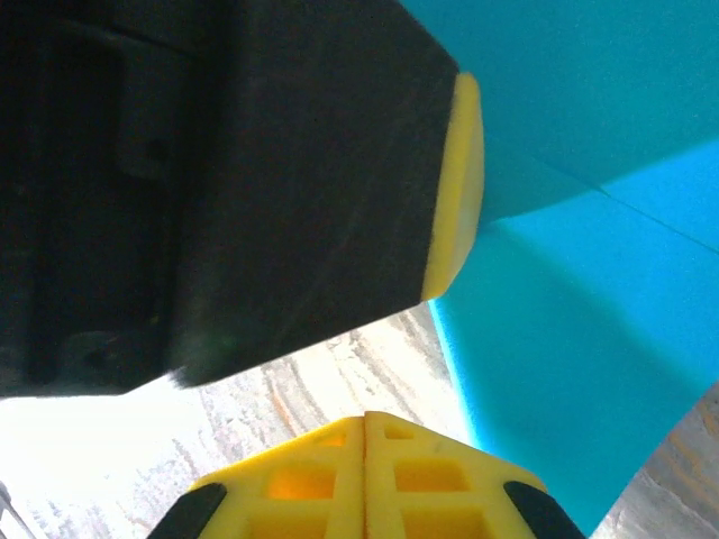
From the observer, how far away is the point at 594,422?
9.6 cm

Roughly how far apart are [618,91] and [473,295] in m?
0.052

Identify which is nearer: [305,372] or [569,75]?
[569,75]

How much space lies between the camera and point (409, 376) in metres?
0.117

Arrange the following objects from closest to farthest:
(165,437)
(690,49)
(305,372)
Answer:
(690,49) < (305,372) < (165,437)

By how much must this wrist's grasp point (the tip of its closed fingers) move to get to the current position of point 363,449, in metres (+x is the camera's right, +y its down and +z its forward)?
(-0.001, -0.005, -0.019)

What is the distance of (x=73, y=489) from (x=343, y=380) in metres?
0.178

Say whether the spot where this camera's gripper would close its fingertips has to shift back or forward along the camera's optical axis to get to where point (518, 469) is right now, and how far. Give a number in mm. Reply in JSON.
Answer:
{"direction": "back", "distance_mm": 27}

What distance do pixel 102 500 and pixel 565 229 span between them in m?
0.229

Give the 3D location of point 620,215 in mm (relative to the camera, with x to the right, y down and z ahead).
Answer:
(53, -11, 89)

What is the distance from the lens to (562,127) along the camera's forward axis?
91 mm

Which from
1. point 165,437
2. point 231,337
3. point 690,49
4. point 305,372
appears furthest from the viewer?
point 165,437

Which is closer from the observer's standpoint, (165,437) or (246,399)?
(246,399)

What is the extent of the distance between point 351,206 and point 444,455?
0.044m

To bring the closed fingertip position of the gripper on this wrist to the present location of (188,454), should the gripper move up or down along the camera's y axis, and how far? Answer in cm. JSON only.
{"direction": "down", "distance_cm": 3.5}

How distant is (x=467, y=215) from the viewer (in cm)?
7.9

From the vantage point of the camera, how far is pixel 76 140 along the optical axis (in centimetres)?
4.6

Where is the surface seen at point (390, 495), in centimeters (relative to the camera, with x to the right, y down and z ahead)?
(0.4, 3.1, 6.0)

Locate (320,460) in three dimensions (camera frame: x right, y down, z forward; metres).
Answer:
(-0.007, 0.031, 0.071)

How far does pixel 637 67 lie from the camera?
83 millimetres

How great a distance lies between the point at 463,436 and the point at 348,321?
0.228 feet

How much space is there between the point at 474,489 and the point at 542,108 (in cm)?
7.5

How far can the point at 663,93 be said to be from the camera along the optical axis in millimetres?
82

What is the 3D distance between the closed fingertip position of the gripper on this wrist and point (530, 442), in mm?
40

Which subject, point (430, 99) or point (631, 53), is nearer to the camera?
point (430, 99)

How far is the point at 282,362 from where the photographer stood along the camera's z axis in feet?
0.450

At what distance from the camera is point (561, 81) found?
89 millimetres
